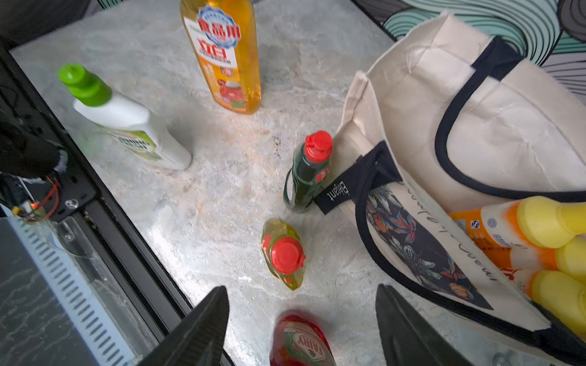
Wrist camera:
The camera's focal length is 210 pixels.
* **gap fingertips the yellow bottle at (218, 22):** 30.1 centimetres
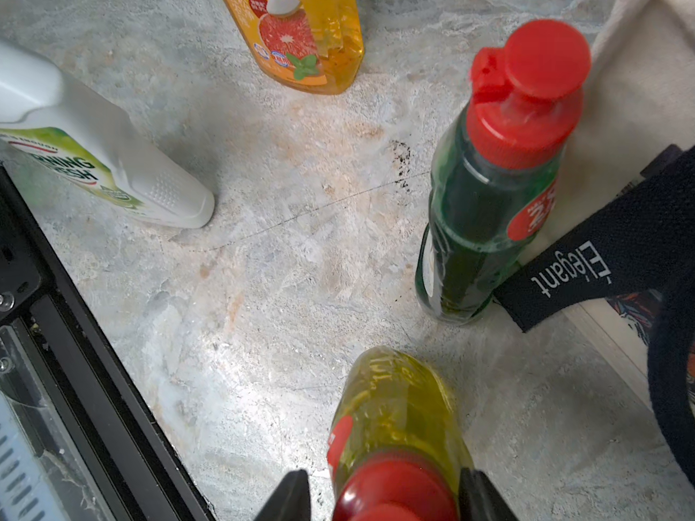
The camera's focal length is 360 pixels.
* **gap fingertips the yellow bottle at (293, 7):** 27.7 centimetres
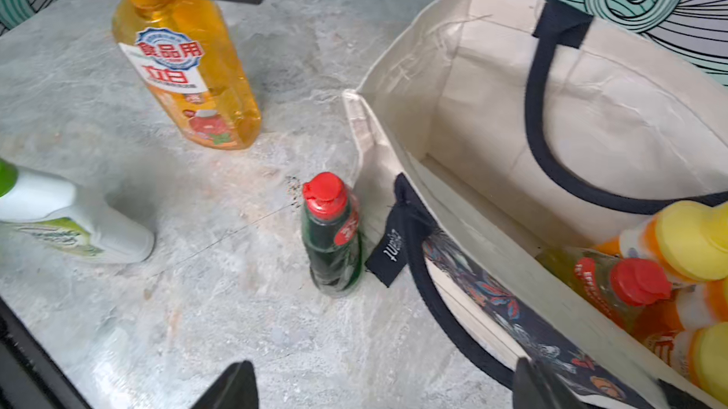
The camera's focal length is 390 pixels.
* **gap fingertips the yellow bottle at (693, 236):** 27.0 centimetres
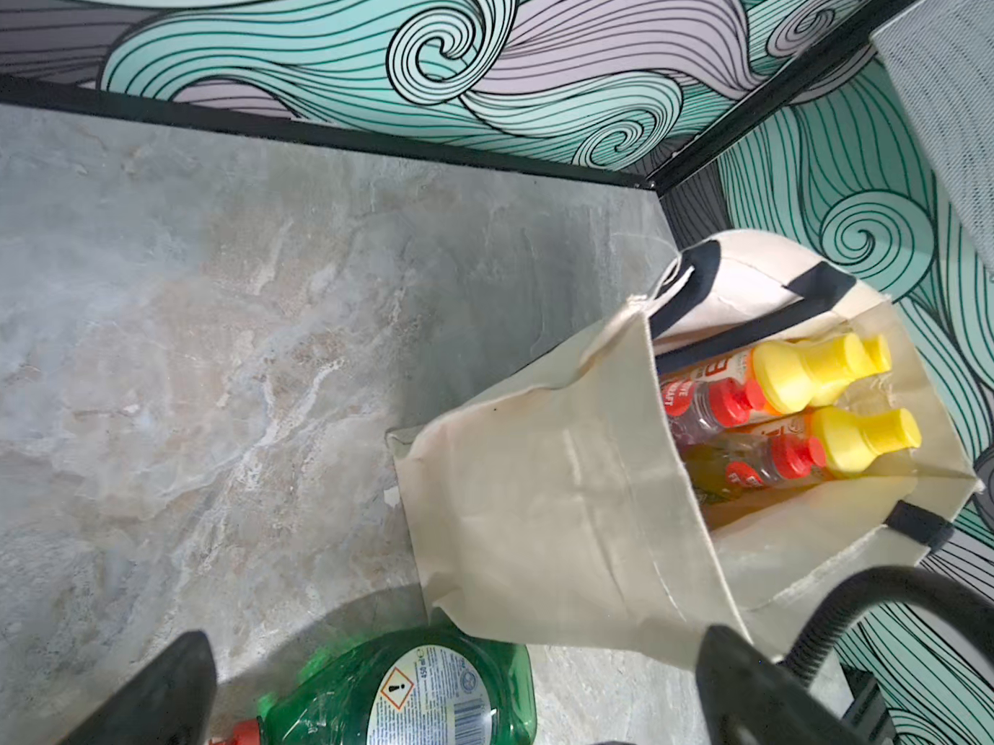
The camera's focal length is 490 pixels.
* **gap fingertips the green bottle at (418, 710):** 26.3 centimetres
